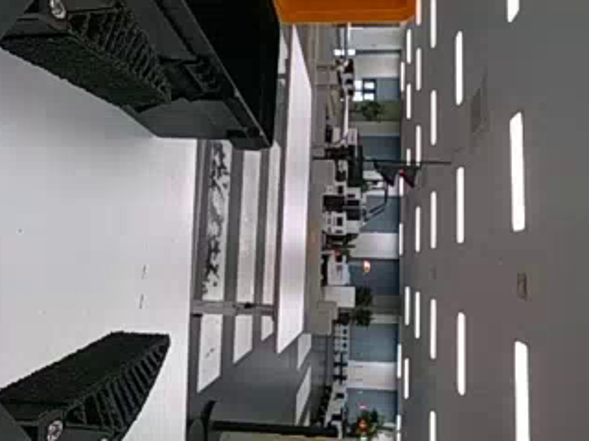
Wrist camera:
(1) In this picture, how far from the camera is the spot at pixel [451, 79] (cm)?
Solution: about 763.9 centimeters
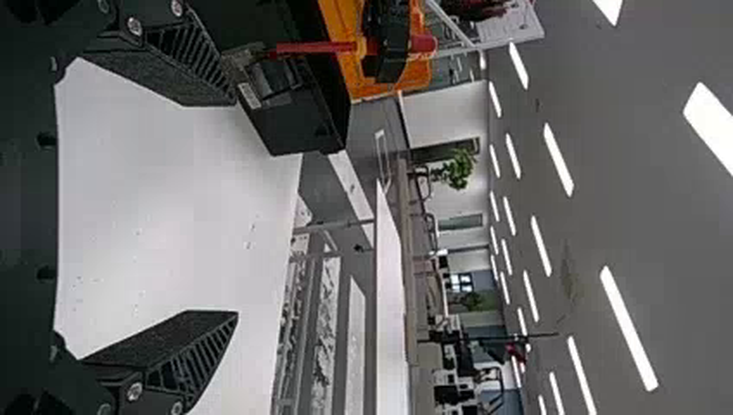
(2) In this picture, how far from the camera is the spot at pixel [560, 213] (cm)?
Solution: about 584.0 centimeters
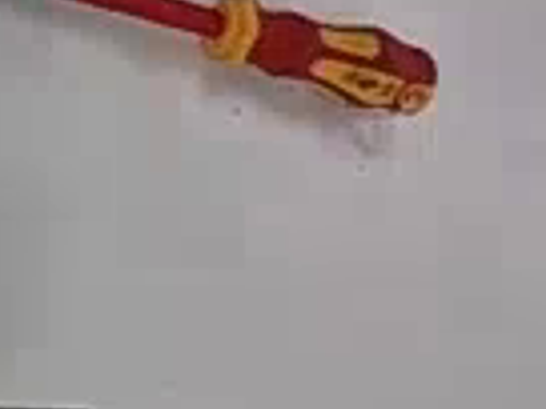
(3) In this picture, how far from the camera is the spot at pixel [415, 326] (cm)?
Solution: about 38.1 centimeters
